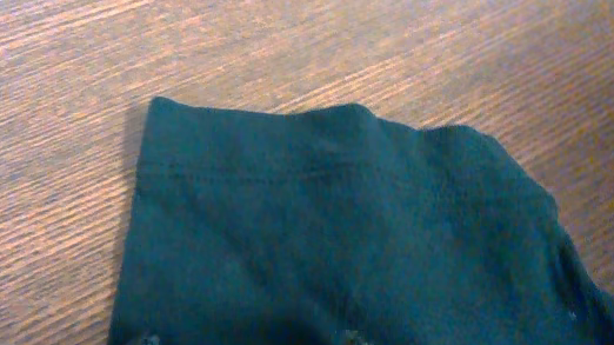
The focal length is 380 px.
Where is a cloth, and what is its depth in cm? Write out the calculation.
Pixel: (331, 221)
Endpoints: (124, 258), (586, 273)
Size in pixels = sqrt((586 - 124)^2 + (273 - 258)^2) = 462 px
Actual size: about 13.2 cm
Depth = focal length * actual size / size in pixels = 380 * 13.2 / 462 = 10.9 cm
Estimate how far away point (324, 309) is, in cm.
10.3
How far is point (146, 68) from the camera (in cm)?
13.6
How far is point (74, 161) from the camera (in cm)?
12.1
